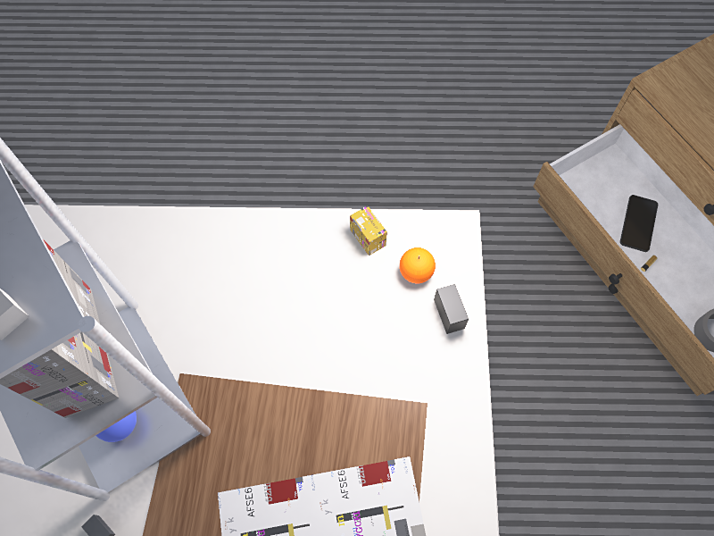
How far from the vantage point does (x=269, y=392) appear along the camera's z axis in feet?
3.645

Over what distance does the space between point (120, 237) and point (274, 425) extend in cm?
43.9

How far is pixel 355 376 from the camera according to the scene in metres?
1.123

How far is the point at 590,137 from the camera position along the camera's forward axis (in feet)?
7.928

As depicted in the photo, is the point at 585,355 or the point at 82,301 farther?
the point at 585,355

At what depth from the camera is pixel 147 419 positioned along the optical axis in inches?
42.76

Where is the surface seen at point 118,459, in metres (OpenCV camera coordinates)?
(-0.366, 0.293, 1.062)

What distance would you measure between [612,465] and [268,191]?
136.3 centimetres

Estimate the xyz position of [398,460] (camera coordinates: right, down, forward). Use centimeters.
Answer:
(6.4, 29.6, 106.7)

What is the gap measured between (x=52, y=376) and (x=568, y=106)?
7.101ft

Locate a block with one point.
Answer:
(96, 527)

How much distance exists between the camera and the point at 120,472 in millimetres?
1054

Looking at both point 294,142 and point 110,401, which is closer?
point 110,401

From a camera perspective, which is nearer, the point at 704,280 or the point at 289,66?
the point at 704,280

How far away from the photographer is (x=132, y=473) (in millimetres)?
1054

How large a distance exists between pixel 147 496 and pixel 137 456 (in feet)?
0.203

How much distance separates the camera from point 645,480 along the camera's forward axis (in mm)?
1955

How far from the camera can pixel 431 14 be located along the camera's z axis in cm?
264.2
